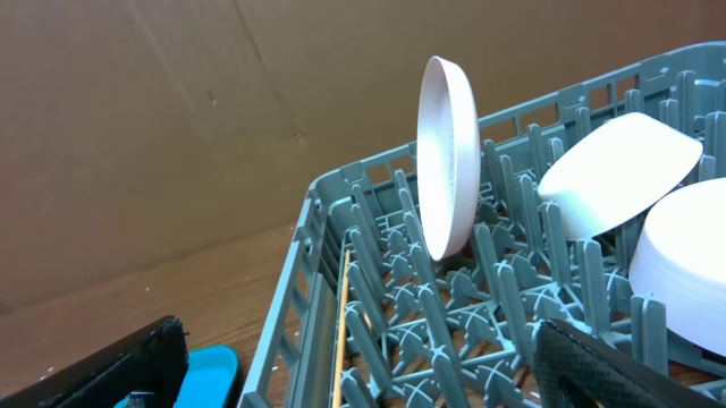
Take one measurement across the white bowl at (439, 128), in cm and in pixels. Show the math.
True size ≈ 15.0 cm
Edges: (446, 255), (451, 63)
Size in pixels = sqrt((451 - 446)^2 + (255 - 63)^2) = 192 px
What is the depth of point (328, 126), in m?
0.58
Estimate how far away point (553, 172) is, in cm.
32.3
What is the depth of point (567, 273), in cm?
29.2
